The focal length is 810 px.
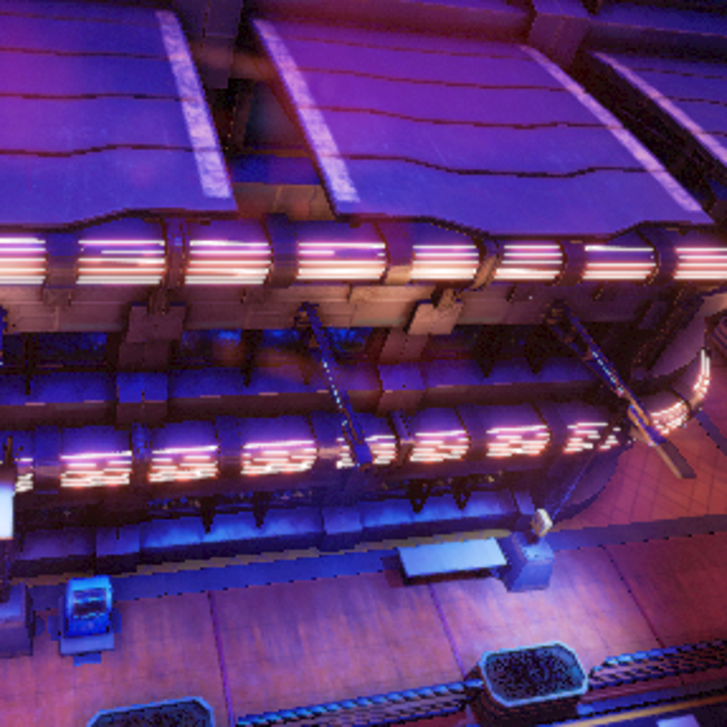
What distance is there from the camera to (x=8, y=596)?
15.8 metres

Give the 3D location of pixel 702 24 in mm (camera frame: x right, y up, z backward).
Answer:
(5133, 5213, -12222)

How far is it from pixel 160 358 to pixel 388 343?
4.35m

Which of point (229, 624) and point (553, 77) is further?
point (229, 624)

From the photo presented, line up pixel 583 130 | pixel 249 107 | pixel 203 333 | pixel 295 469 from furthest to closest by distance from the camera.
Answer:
pixel 295 469 > pixel 203 333 > pixel 249 107 > pixel 583 130

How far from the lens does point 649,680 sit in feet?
66.2

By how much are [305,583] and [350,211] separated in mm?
13590

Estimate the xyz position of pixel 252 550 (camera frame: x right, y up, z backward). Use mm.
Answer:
(-2603, -3964, -19081)

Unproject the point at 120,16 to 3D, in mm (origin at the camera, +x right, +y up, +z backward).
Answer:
(-2769, 3931, -8400)

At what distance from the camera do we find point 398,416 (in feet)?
54.0

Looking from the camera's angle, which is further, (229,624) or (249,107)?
(229,624)

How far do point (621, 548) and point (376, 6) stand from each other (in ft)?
54.0

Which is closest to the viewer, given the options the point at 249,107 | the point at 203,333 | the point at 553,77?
the point at 553,77

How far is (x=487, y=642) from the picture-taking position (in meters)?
19.6

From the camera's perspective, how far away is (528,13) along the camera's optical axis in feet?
35.6

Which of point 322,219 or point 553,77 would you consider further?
point 322,219

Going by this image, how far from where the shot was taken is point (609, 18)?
11450 mm

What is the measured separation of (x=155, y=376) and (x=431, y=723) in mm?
8971

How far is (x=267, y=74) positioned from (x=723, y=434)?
21.6 metres

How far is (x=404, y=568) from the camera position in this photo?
1931 centimetres

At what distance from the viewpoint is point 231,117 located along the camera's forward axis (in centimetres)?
1077

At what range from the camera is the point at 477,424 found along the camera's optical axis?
1703cm

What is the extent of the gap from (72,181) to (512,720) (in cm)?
1577
